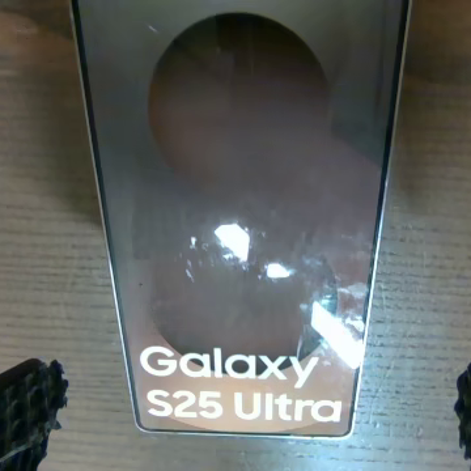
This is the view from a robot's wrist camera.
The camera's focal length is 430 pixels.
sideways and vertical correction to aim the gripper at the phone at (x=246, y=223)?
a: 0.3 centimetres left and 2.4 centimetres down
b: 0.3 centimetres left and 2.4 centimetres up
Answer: b
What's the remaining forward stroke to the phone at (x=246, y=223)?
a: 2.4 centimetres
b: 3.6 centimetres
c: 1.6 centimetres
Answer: b
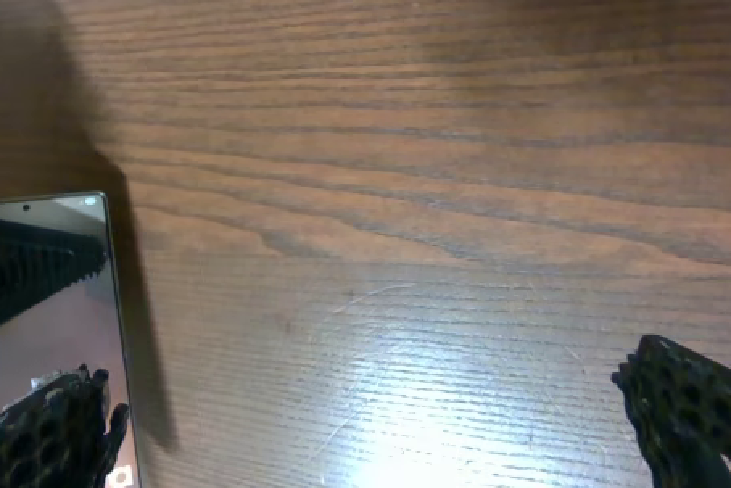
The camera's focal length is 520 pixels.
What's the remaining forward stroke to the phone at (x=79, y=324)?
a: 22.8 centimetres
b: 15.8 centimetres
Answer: b
